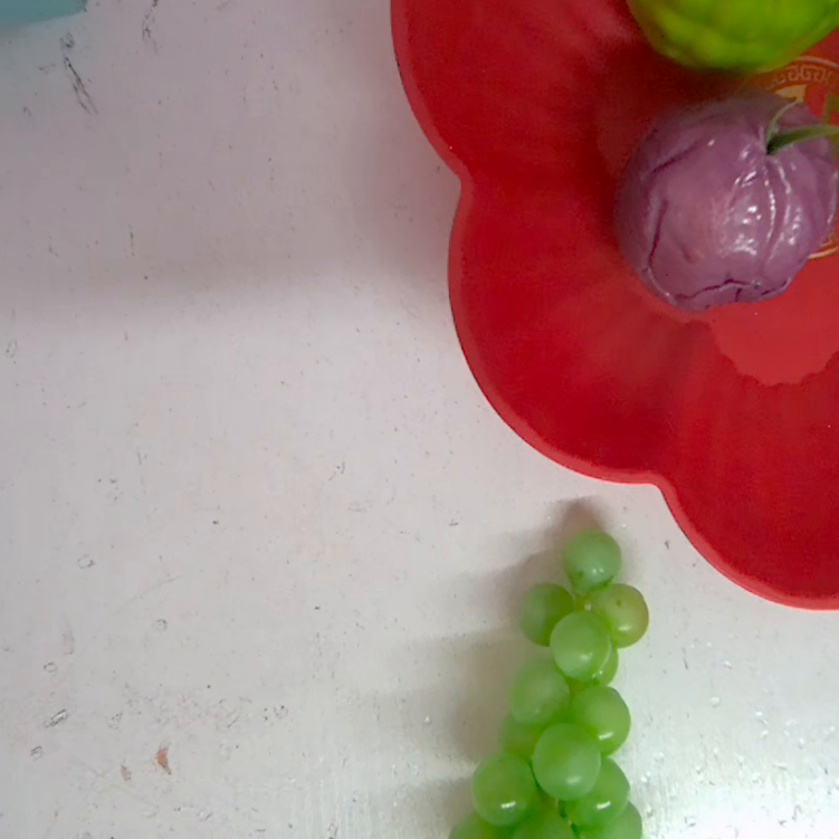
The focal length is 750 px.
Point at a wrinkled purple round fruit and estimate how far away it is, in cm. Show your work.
Position in the image: (727, 189)
Edges: (614, 222), (838, 183)
Apparent span = sqrt((838 - 614)^2 + (222 - 183)^2) = 227 px
Physical span ≈ 5.8 cm
Distance = focal length * physical span / apparent span = 750 * 5.8 / 227 = 19.2 cm
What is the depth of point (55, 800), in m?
0.240
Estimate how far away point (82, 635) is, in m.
0.237
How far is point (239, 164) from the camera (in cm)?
23.3
